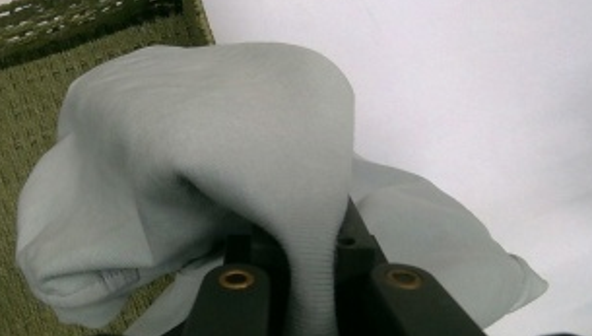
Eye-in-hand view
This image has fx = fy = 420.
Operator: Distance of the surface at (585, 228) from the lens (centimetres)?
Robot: 44 cm.
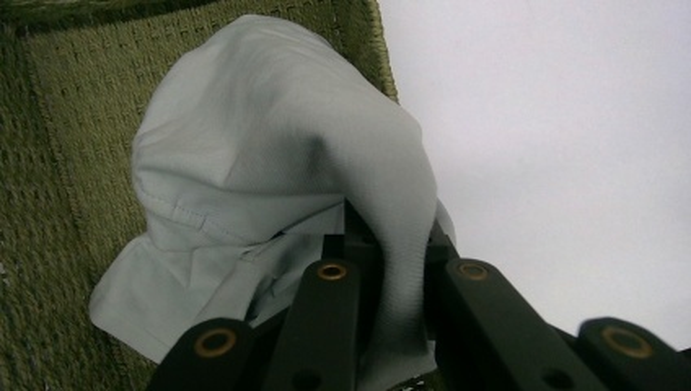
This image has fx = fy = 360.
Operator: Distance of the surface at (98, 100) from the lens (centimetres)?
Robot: 28 cm.
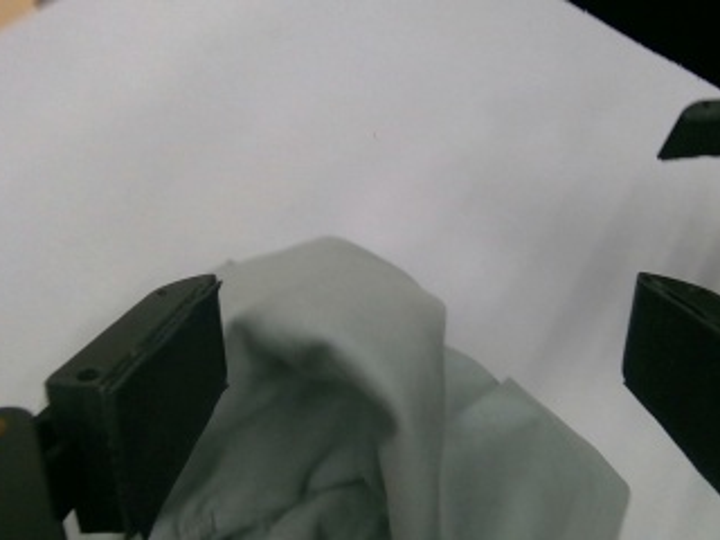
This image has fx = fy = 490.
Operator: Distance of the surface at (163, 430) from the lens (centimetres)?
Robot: 7 cm.
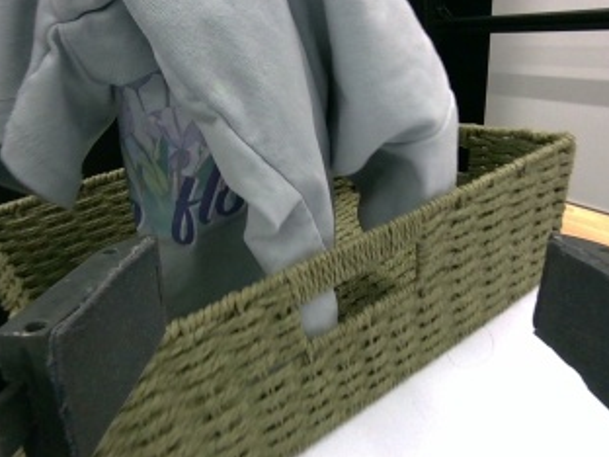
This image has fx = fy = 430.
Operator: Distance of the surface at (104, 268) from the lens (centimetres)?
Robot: 8 cm.
